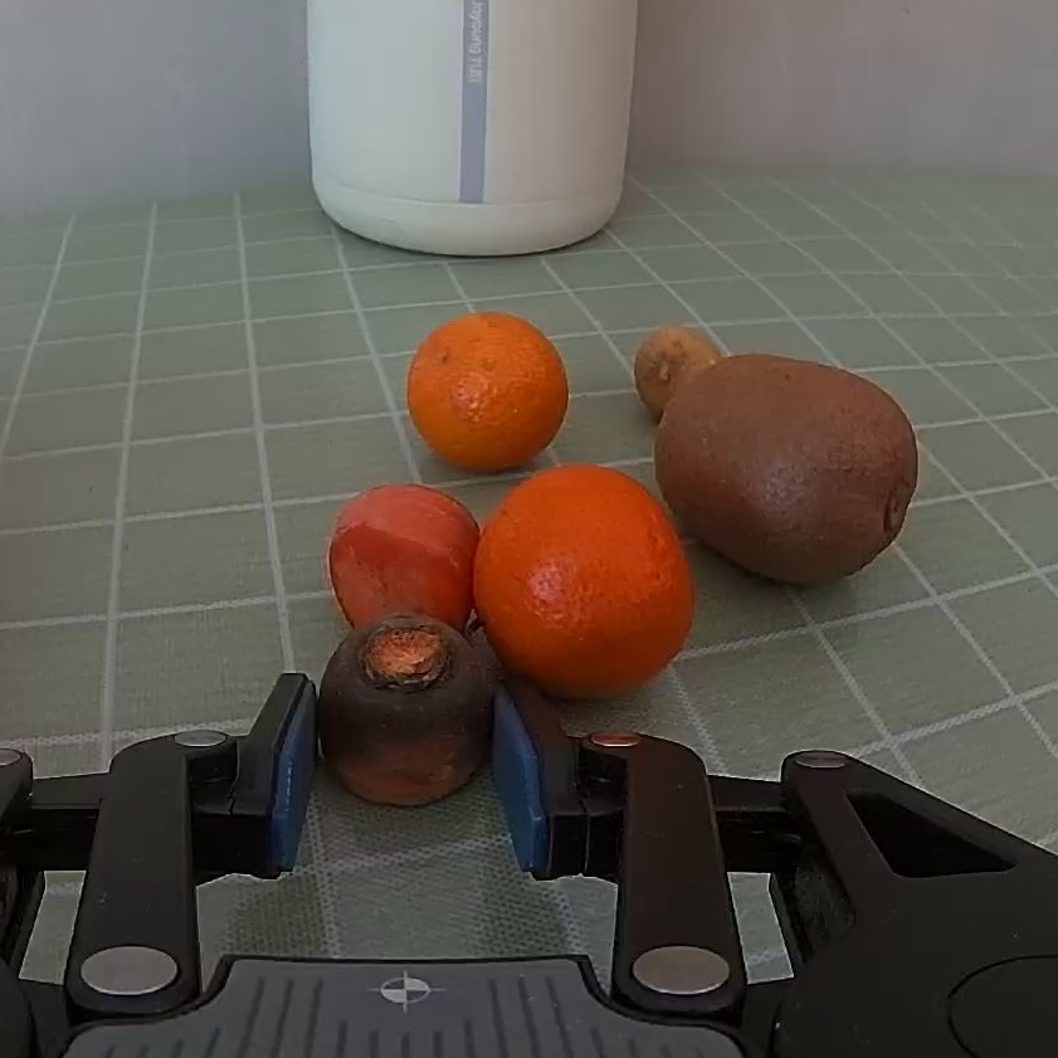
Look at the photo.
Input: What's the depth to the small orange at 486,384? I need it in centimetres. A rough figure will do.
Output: 21
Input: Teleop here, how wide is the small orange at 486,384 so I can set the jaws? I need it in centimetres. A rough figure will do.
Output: 4
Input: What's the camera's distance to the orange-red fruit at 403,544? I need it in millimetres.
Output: 167
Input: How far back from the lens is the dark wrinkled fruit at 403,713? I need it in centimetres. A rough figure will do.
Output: 14
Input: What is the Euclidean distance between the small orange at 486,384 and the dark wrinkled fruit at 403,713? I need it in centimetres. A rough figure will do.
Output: 9
